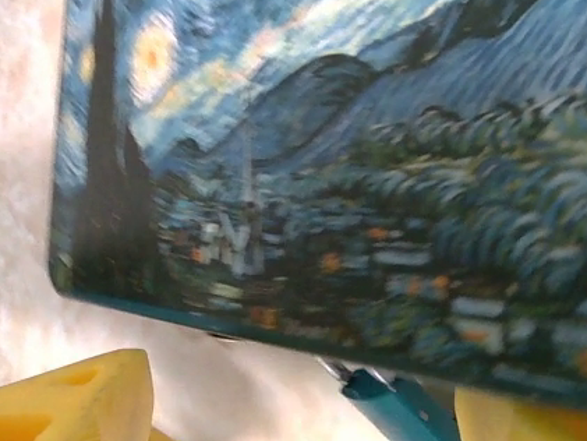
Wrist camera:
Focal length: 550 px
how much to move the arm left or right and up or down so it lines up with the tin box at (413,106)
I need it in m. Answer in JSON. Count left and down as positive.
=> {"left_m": -0.015, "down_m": -0.047}
